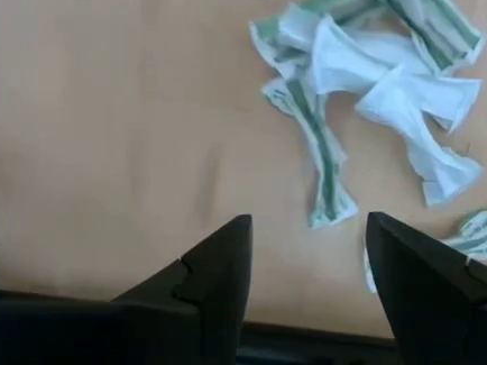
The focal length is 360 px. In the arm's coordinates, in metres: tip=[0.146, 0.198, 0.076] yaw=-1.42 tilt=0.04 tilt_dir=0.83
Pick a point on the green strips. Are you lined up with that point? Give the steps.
Green strips: pixel (325, 170)
Where the gripper would land: (299, 151)
Error right in the picture ≈ 0.014 m
Error up in the picture ≈ -0.010 m
Picture right, in the arm's axes = (cos(yaw), sin(yaw)) = (cos(-1.42), sin(-1.42)) = (0.150, -0.989)
Picture up, in the arm's axes = (-sin(yaw), cos(yaw)) = (0.989, 0.150)
Move = error right * picture right + error up * picture up = 0.014 * (0.150, -0.989) + (-0.010) * (0.989, 0.150) = (-0.008, -0.015) m
Target = tip + move = (0.146, 0.198) + (-0.008, -0.015) = (0.138, 0.183) m
Length of the move = sqrt((-0.008)^2 + (-0.015)^2) = 0.017 m
Lined up (within 0.02 m)? 0.017 < 0.02, so yes
